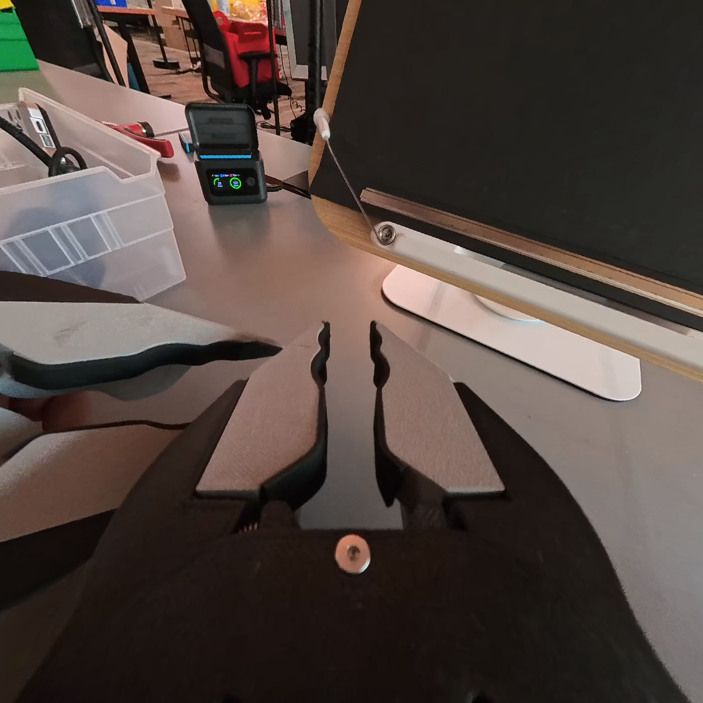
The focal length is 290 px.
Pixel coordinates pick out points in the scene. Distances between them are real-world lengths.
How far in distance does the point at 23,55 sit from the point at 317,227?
0.97m

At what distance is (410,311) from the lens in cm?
27.2

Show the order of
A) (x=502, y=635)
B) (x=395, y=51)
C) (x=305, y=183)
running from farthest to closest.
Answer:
(x=305, y=183), (x=395, y=51), (x=502, y=635)

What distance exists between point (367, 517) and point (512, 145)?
8.14 inches

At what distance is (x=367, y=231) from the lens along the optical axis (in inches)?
7.73

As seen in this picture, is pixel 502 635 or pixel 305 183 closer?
pixel 502 635

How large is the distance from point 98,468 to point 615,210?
22.6cm

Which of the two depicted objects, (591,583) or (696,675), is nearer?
(591,583)

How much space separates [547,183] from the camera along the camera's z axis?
145 mm

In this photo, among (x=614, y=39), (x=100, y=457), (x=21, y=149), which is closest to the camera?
(x=100, y=457)

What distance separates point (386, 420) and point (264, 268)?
0.843ft

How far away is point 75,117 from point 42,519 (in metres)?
0.31

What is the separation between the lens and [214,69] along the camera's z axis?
199.7cm

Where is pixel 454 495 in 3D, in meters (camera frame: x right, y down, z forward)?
(0.022, 0.031, 0.063)

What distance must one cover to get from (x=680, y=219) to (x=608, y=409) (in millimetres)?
143

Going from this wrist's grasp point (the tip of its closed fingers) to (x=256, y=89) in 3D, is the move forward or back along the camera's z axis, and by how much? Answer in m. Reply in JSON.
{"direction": "forward", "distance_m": 1.836}

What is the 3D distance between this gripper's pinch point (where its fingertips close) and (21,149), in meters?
0.38

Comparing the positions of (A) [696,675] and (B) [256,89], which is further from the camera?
(B) [256,89]

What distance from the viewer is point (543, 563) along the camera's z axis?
0.172ft

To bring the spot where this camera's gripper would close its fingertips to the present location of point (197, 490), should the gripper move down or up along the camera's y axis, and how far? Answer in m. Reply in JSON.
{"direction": "down", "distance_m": 0.044}

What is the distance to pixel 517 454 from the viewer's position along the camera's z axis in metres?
0.07

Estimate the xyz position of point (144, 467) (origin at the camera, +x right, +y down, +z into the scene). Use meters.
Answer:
(-0.063, 0.035, 0.090)

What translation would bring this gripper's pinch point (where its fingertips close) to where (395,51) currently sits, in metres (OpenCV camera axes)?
(0.024, -0.147, 0.006)

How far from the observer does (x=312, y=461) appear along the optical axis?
70 mm

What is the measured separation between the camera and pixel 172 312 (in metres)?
0.12

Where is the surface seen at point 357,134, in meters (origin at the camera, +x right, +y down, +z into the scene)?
(0.004, -0.128, 0.175)

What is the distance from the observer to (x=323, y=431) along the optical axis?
3.06 inches
